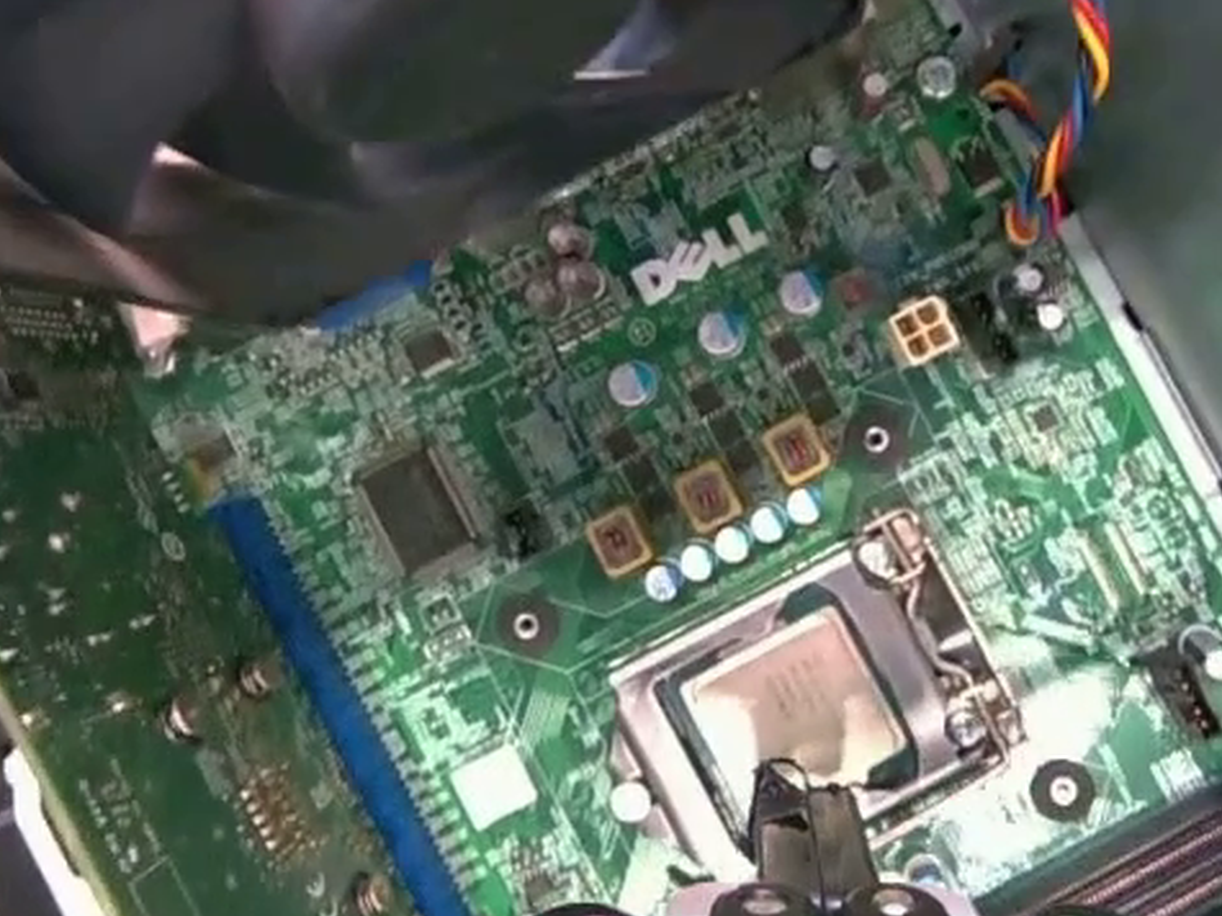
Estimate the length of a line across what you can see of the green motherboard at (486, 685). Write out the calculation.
Real span ≈ 18.9 cm
Edges: (55, 803), (1194, 492)
Apparent span = √((1194 - 55)² + (803 - 492)²) = 1181 px
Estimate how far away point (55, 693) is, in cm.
12.8
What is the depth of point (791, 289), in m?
0.19
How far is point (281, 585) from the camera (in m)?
0.19
